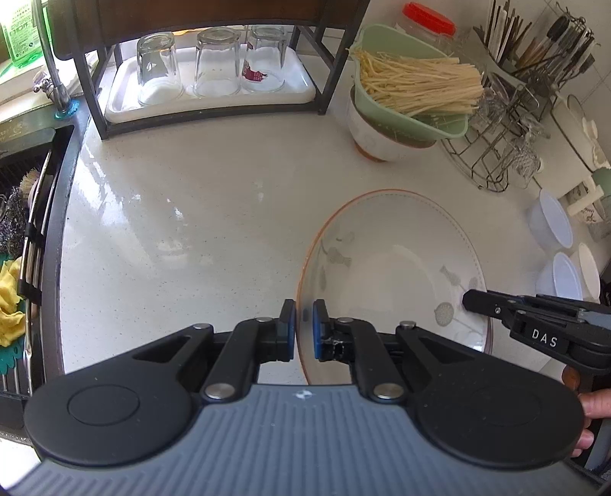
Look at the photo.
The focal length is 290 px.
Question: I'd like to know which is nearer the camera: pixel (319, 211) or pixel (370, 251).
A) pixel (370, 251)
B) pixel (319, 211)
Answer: A

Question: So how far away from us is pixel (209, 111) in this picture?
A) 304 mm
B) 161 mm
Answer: A

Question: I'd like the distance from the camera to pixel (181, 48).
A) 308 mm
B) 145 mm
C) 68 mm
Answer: A

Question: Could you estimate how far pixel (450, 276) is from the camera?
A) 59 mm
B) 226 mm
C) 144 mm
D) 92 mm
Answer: B

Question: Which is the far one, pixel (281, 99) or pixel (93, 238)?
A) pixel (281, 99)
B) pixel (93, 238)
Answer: A

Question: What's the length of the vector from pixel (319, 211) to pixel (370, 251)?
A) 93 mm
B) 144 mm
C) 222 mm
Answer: A

